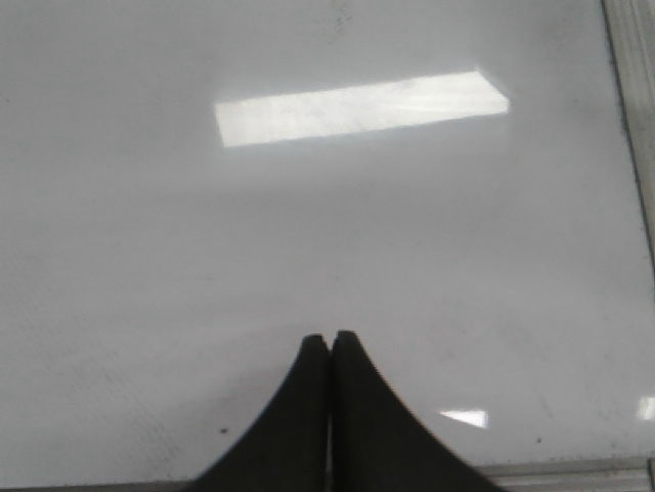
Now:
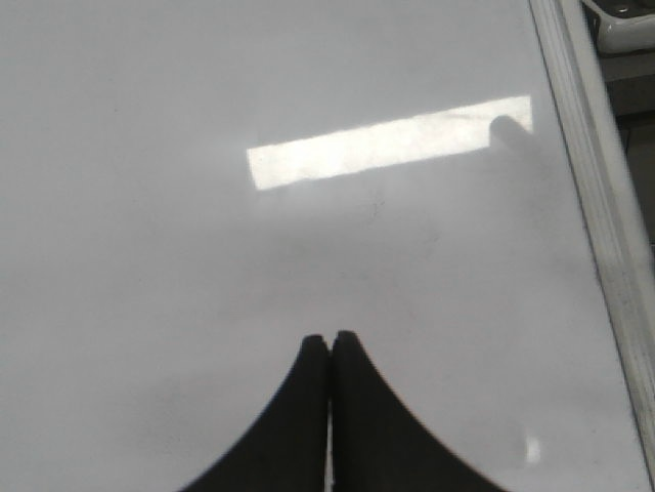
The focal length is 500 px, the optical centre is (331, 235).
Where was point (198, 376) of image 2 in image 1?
[81, 231]
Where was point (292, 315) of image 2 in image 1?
[216, 159]
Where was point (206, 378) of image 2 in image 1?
[92, 234]
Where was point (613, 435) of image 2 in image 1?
[628, 324]
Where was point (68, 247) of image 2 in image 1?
out of view
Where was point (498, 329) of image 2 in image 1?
[489, 188]
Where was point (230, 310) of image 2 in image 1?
[133, 148]
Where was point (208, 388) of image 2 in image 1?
[94, 247]
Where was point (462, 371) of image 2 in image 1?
[436, 239]
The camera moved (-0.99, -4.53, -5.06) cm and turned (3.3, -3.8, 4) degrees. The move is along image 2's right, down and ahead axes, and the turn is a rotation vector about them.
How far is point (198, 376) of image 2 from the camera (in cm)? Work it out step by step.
Match in image 1: (81, 231)
Lens distortion: small
With the camera's turn undone = (81, 231) rotated by (-3.3, 3.8, -4) degrees = (122, 275)
Shift in y = 275 - 376 = -101 px
Pixels from centre = 275 - 235 = 40 px
Depth = (focal length * move down - pixels from centre * move ahead) / shift = (500 * (-4.53) - 40 * (-5.06)) / (-101) = (-2265 - (-202.4)) / (-101) = -2062.6 / (-101) = 20.4 cm
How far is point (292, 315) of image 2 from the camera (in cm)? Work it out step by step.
Match in image 1: (216, 159)
Lens distortion: small
With the camera's turn undone = (216, 159) rotated by (-3.3, 3.8, -4) degrees = (247, 196)
Shift in y = 196 - 315 = -119 px
Pixels from centre = 196 - 235 = -39 px
Depth = (focal length * move down - pixels from centre * move ahead) / shift = (500 * (-4.53) - (-39) * (-5.06)) / (-119) = (-2265 - 197.34) / (-119) = -2462.34 / (-119) = 20.7 cm
